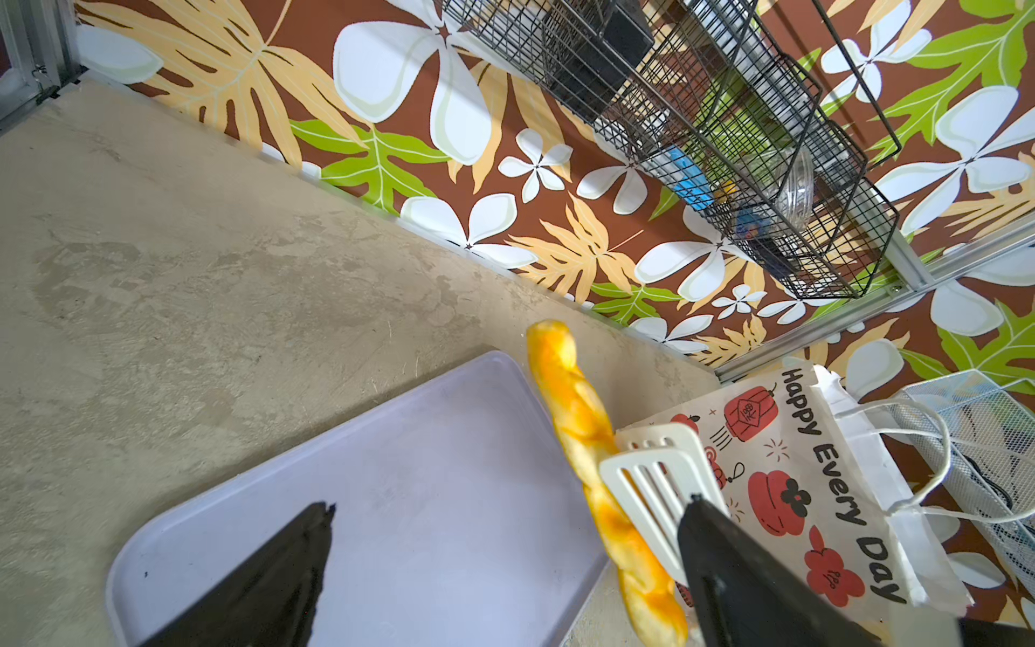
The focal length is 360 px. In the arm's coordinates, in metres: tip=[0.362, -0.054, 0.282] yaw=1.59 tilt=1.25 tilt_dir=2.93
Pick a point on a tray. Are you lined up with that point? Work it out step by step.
Tray: pixel (469, 558)
Where the gripper would land if lowered vertically: (306, 601)
Offset right in the picture: about 0.130 m
Offset up in the picture: about 0.037 m
Picture right, in the arm's axes = (cos(yaw), sin(yaw)) = (cos(1.59), sin(1.59)) = (-0.019, 1.000)
Picture up, in the arm's axes = (-sin(yaw), cos(yaw)) = (-1.000, -0.019)
Move = offset right * picture right + offset up * picture up = 0.130 * (-0.019, 1.000) + 0.037 * (-1.000, -0.019) = (-0.039, 0.129) m
Goal = tip + move = (0.362, -0.054) + (-0.039, 0.129) = (0.323, 0.075) m
Distance to move = sqrt((-0.039)^2 + 0.129^2) = 0.135 m
Lined up (within 0.02 m)? 0.135 >= 0.02, so no
